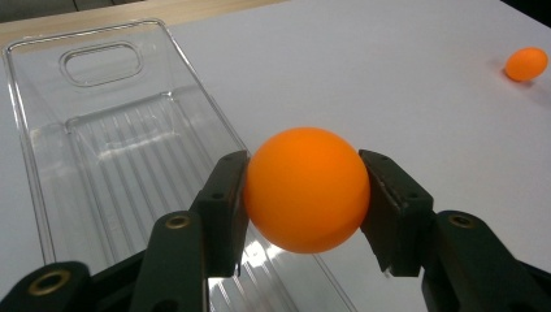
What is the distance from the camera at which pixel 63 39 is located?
0.628 feet

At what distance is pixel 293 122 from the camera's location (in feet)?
0.89

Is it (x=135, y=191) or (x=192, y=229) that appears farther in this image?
(x=135, y=191)

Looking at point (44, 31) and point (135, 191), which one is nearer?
point (135, 191)

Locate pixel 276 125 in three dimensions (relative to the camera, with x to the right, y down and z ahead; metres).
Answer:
(0.000, -0.029, 0.268)

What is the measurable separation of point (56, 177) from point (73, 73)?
113 millimetres

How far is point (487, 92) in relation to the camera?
13.48 inches

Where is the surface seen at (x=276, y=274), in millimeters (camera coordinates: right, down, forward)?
(0, 81, 192)

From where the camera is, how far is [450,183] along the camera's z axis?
257mm

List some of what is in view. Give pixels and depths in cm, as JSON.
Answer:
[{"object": "orange ball", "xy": [306, 189], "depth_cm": 6.6}, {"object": "small ball", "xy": [525, 63], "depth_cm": 34.4}]

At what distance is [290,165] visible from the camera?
69mm

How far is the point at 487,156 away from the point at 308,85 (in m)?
0.20

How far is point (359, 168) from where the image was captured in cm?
7.3

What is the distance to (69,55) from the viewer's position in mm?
202

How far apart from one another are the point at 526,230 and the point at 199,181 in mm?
280

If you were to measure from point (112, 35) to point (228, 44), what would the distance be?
0.14 metres

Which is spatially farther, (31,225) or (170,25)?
(170,25)

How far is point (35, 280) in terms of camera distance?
53 millimetres
